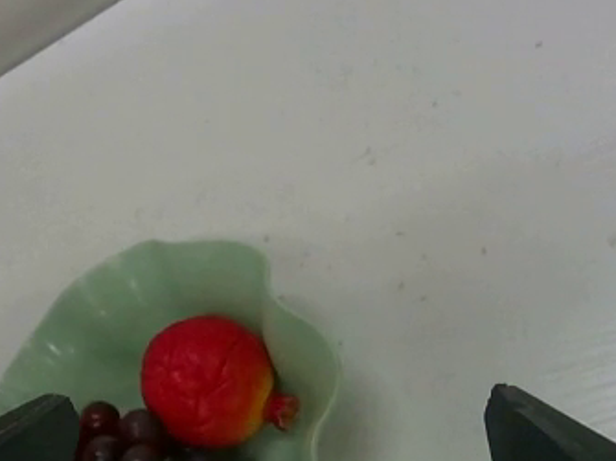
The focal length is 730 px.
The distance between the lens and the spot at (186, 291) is 38.3 cm.
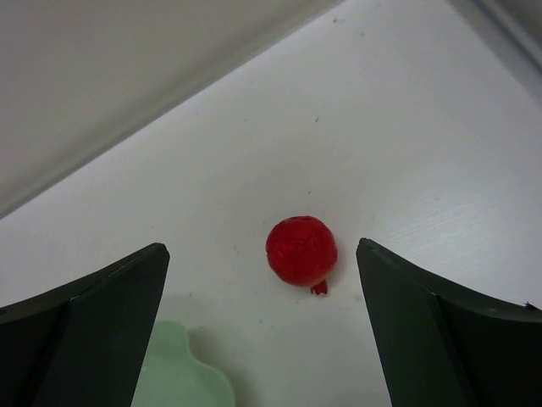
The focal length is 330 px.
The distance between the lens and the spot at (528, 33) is 32.9 cm.
